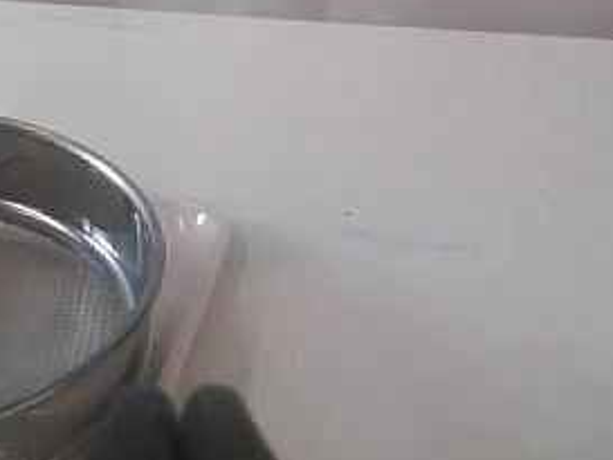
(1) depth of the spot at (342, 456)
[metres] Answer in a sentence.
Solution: Along the camera's viewing axis, the spot at (342, 456) is 0.379 metres out.
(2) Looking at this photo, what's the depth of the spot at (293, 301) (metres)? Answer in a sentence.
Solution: The spot at (293, 301) appears at a camera distance of 0.451 metres.
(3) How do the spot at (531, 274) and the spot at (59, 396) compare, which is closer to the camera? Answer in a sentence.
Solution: In this photo, of the spot at (531, 274) and the spot at (59, 396), the one closer to the camera is the spot at (59, 396).
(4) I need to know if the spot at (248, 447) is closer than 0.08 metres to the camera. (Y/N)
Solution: N
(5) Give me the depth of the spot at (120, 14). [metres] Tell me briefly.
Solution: The depth of the spot at (120, 14) is 0.708 metres.
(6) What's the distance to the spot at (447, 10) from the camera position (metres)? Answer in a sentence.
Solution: In this image, the depth of the spot at (447, 10) is roughly 0.752 metres.
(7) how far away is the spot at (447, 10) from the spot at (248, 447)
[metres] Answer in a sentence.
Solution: The segment joining the spot at (248, 447) and the spot at (447, 10) has a length of 0.679 metres.
